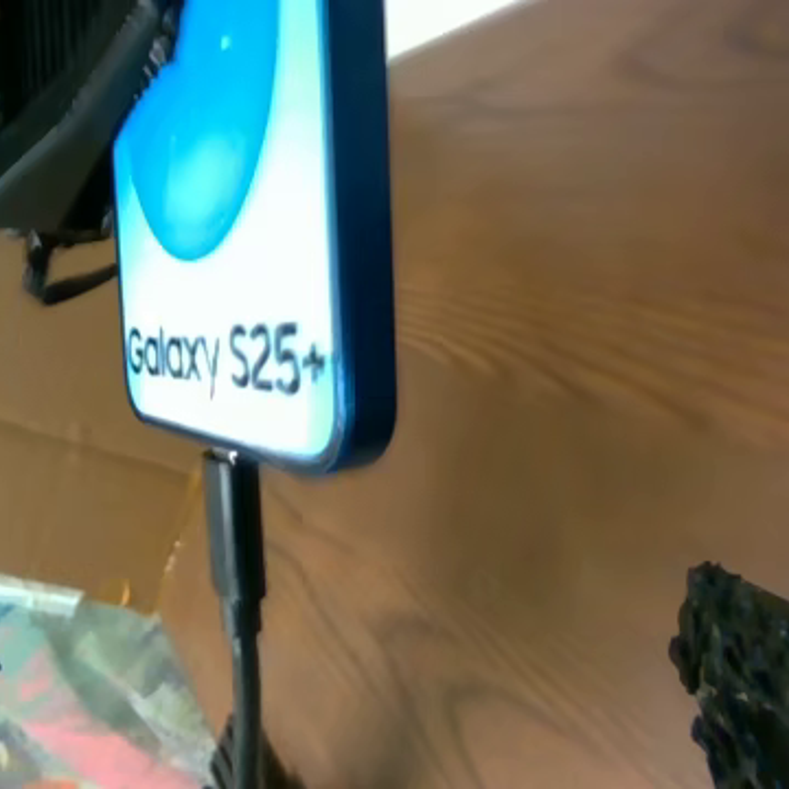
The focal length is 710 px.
Is the phone on the gripper's line, within 5 centimeters? Answer in JSON.
=> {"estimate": false}
How far must I push the gripper forward so the fingertips line up with the phone (centimeters)? Answer in JSON.
=> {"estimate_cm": 2.1}
